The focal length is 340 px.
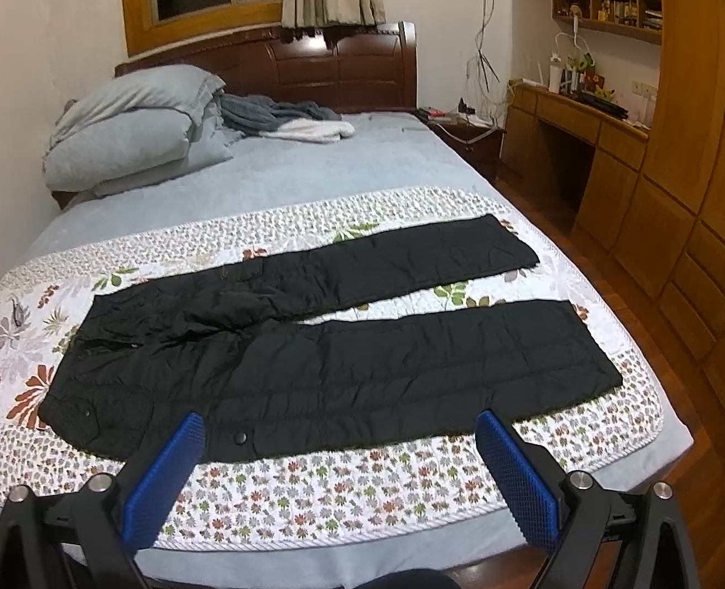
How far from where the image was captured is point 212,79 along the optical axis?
114.9cm

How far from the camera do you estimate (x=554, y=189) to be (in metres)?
2.082

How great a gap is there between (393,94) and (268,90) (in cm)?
72.6

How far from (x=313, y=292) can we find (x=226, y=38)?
1.864 meters

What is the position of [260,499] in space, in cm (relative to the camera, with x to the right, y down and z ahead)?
(-11.5, 23.7, 32.5)

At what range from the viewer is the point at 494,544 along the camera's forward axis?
285mm

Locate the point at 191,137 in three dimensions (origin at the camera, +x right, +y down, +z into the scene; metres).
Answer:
(-0.633, -0.608, 1.059)

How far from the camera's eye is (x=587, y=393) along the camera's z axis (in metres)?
0.394

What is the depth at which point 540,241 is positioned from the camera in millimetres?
727

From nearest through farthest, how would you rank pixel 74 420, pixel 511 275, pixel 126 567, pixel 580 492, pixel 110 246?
pixel 126 567 < pixel 580 492 < pixel 74 420 < pixel 511 275 < pixel 110 246

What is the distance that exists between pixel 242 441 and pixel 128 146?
117.7 centimetres

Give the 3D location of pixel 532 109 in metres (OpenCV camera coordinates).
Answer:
(1.139, -1.225, 1.779)

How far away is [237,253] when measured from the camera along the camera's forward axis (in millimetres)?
727

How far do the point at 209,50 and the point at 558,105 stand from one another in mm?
2079

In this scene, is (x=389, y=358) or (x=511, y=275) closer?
(x=389, y=358)

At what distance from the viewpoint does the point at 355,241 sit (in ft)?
2.325

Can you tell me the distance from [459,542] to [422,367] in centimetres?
24.2

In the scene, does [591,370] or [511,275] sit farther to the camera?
[511,275]

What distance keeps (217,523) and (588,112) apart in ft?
7.092

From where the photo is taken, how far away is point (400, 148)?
1.252 m

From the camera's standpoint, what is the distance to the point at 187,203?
3.092 feet

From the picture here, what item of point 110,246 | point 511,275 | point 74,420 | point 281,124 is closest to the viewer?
point 74,420

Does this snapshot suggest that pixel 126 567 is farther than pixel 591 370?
No
